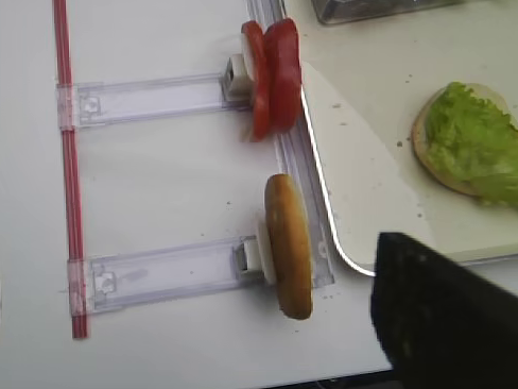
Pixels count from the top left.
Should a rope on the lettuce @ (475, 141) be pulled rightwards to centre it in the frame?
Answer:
No
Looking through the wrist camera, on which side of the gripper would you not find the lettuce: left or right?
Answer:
Left
